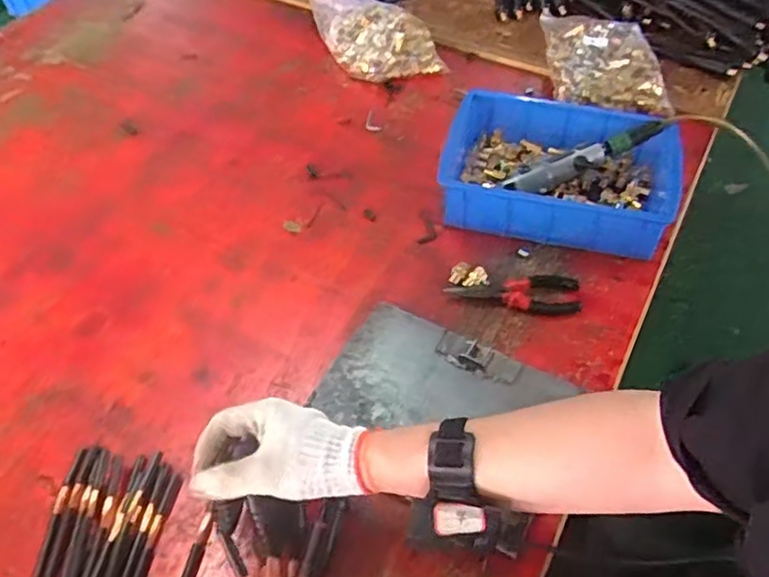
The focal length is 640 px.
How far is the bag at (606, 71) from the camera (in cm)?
106.5
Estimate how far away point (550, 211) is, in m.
0.831
